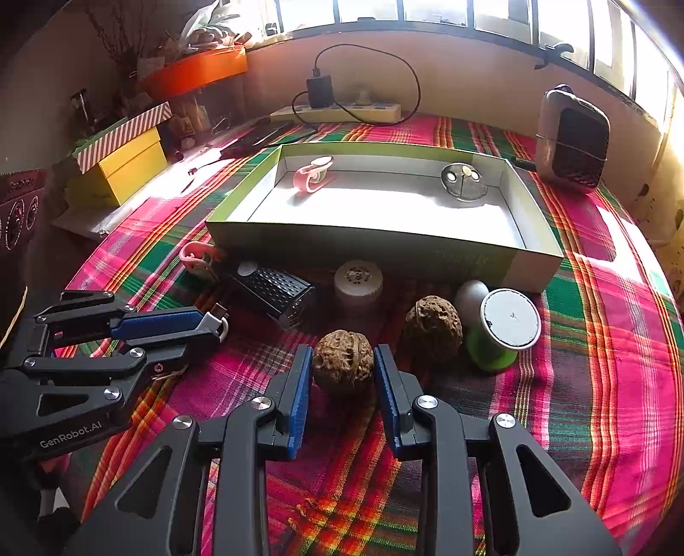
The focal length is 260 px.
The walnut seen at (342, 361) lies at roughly 106 millimetres from the camera.
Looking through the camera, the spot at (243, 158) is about 336 millimetres away.
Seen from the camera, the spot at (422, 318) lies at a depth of 118 millimetres.
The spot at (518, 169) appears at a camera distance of 273 millimetres.
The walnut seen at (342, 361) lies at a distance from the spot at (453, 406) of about 62 millimetres.
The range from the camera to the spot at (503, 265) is 136 millimetres.
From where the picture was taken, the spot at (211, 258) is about 179 millimetres away.
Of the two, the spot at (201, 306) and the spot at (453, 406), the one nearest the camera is the spot at (453, 406).
